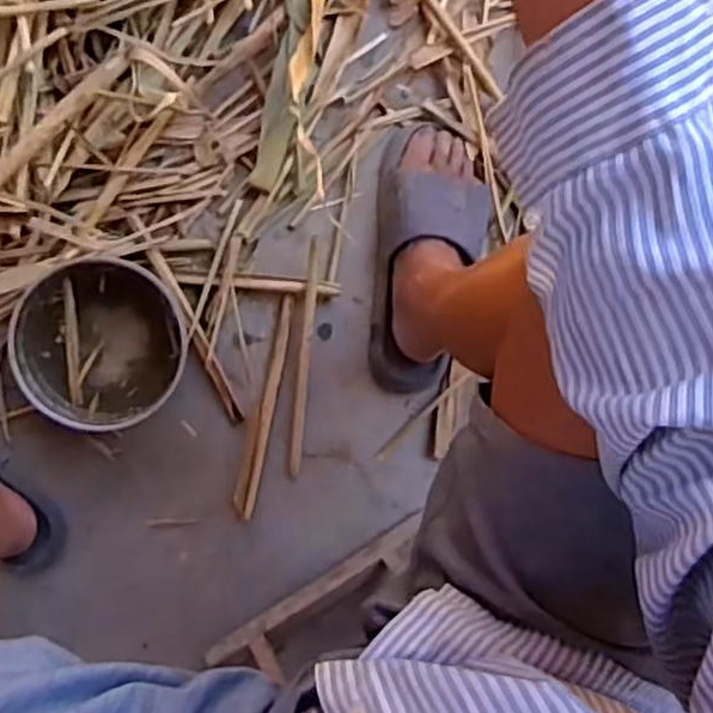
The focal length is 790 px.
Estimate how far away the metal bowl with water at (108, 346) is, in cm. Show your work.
Endpoints: (6, 345), (188, 345)
Real size ~ 17.8 cm
Apparent size = 188 - 6 = 182 px
Depth = focal length * real size / apparent size = 790 * 17.8 / 182 = 77.3 cm
